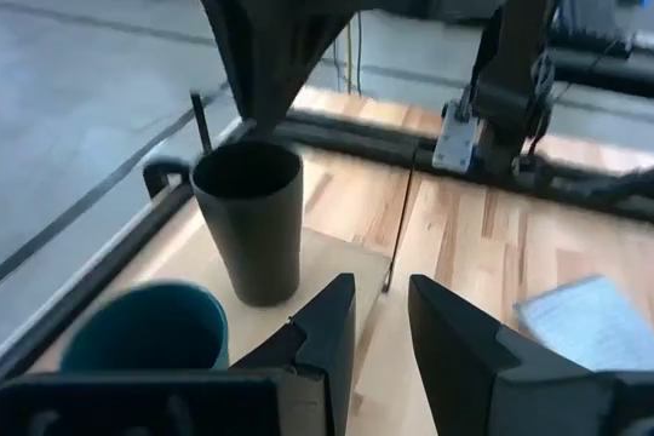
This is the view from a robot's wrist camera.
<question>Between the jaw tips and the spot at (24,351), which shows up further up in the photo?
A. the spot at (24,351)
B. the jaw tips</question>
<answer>B. the jaw tips</answer>
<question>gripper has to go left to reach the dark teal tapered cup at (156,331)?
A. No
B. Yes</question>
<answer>B. Yes</answer>
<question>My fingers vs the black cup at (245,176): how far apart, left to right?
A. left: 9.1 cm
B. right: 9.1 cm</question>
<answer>A. left: 9.1 cm</answer>
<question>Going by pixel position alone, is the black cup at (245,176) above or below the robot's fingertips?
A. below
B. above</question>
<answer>B. above</answer>
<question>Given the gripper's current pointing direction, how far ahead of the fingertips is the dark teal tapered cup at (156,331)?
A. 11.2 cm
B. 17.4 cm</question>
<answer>A. 11.2 cm</answer>
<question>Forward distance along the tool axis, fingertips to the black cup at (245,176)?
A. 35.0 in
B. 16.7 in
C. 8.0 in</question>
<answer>C. 8.0 in</answer>
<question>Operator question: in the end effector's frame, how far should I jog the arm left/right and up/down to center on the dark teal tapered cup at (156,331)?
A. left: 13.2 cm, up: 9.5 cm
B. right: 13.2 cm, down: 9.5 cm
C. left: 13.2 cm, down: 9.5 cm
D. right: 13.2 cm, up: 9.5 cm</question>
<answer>C. left: 13.2 cm, down: 9.5 cm</answer>
